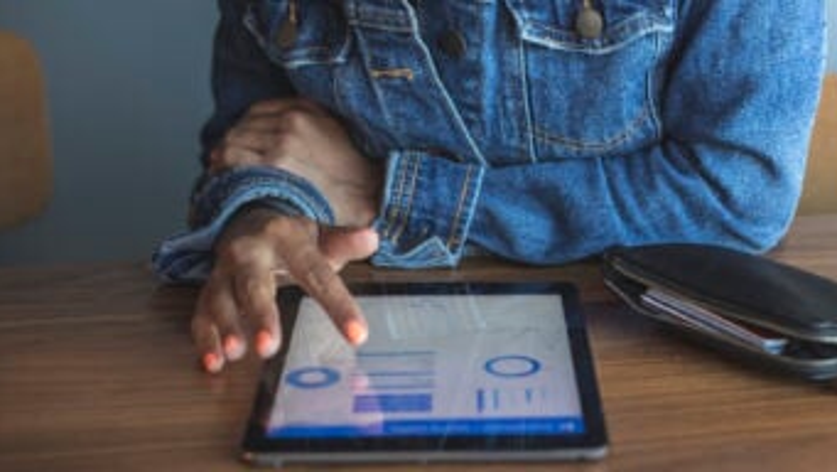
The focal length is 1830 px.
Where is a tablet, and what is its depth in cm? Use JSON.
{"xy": [433, 379], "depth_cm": 123.2}
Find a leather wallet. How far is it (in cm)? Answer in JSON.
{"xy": [764, 310], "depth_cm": 125.5}
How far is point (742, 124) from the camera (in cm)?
141.8
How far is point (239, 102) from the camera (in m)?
1.607
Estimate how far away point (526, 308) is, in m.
1.354
